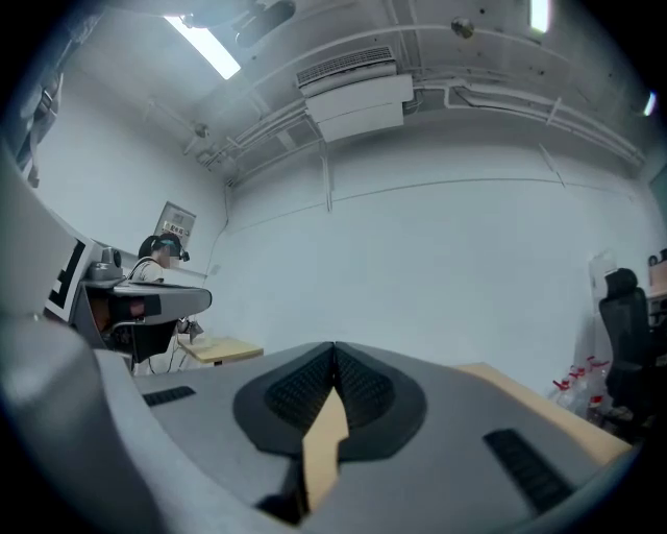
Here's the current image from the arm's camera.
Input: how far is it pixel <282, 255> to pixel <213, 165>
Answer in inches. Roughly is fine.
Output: About 66 in.
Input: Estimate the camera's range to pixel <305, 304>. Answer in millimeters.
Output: About 1096 mm.
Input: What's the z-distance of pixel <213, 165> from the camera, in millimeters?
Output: About 1521 mm.
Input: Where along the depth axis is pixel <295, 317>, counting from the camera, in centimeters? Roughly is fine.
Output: About 110 cm.
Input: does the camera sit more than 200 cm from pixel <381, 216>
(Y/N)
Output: N.
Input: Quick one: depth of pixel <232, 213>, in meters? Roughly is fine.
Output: About 1.82 m.
